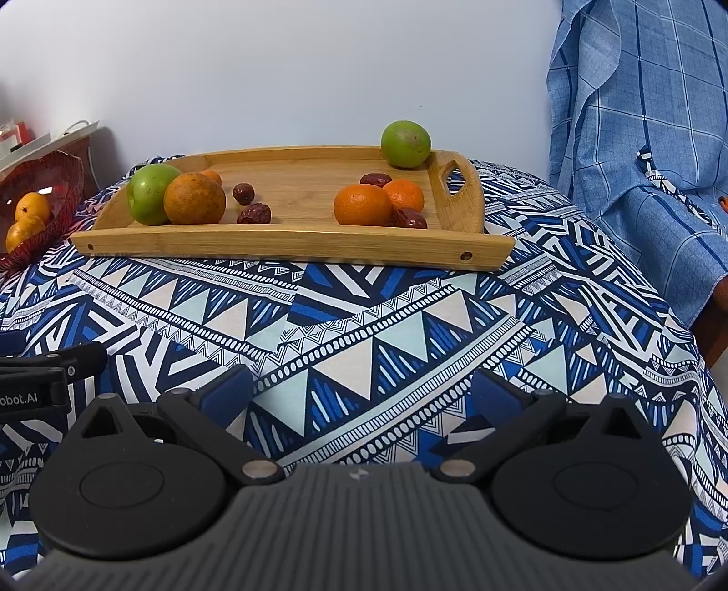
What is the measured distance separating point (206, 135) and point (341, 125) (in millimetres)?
273

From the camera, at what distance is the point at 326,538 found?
0.04 meters

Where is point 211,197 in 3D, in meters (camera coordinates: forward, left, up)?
(0.229, 0.110, 0.069)

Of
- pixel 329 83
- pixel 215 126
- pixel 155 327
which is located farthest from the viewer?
pixel 215 126

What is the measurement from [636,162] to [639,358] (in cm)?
40.7

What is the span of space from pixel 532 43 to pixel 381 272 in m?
0.56

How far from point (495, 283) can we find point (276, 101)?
0.52 m

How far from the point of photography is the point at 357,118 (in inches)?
21.64

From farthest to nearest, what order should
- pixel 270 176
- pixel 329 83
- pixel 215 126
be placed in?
pixel 215 126 > pixel 329 83 > pixel 270 176

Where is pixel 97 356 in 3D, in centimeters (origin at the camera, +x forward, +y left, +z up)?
(14.6, 14.9, -3.8)

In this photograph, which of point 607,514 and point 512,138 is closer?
point 607,514

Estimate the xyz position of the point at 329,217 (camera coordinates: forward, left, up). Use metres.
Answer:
(0.269, 0.025, 0.058)

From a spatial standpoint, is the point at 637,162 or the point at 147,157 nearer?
the point at 637,162

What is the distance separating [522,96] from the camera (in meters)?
0.49

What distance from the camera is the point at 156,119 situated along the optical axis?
0.55 m

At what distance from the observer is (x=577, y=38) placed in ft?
1.15

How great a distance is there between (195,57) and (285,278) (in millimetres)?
570

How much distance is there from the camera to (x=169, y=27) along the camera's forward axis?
428 millimetres

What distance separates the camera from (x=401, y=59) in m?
0.48

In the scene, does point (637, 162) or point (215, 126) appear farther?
point (215, 126)

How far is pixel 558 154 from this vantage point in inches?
20.66

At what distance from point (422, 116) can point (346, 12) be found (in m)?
0.23

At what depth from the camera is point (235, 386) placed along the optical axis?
0.348ft
